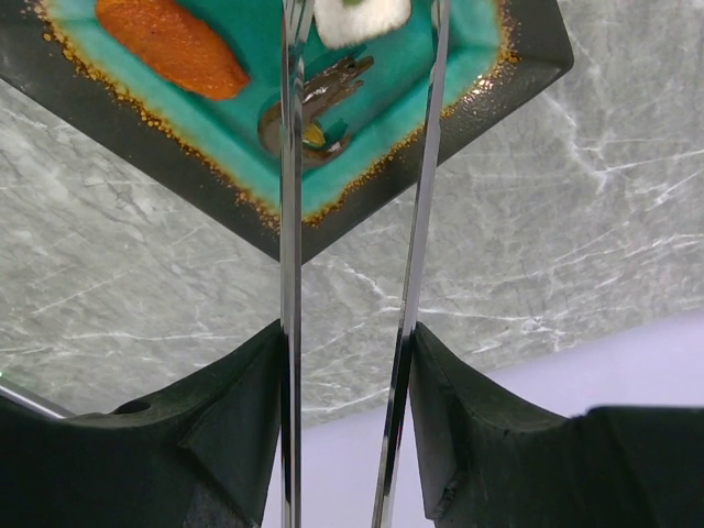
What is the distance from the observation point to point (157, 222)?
0.277 meters

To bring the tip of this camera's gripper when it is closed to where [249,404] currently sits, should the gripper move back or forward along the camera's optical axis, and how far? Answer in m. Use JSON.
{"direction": "back", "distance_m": 0.066}

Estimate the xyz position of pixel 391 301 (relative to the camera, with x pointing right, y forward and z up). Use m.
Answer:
(0.027, 0.378, -0.035)

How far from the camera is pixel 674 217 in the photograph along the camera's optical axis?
364 mm

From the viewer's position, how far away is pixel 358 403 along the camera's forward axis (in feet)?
1.649

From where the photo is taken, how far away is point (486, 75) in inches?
8.96

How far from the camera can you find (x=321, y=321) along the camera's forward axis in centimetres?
38.0

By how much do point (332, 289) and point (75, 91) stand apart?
21.6 centimetres

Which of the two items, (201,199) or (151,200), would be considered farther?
(151,200)

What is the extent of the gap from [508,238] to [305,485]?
0.398 metres

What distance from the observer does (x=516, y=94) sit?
0.763 ft

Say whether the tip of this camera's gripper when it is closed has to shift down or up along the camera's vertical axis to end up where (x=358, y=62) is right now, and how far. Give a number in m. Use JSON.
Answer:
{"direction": "up", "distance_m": 0.116}

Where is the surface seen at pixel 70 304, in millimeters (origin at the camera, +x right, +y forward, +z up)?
(-212, 314, -31)

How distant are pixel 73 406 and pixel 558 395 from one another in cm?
52.1

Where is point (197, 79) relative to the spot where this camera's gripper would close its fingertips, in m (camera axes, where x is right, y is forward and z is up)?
(-0.070, 0.049, 0.102)

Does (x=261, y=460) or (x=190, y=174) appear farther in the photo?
(x=190, y=174)

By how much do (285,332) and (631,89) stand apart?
27.4cm

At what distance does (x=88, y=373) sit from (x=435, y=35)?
0.382 metres

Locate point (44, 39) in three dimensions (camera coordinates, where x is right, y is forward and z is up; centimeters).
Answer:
(-13.2, 18.0, 9.3)

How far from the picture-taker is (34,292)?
300 mm

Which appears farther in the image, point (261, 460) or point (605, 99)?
point (605, 99)

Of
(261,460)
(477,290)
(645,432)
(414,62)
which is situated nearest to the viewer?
(645,432)

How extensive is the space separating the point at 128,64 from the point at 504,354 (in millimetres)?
436

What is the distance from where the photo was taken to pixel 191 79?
7.80 inches

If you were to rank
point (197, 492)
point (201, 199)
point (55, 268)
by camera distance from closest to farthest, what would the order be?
point (197, 492)
point (201, 199)
point (55, 268)

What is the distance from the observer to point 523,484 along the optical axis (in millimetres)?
36

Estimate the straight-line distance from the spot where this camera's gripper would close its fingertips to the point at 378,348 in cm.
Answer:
28.5
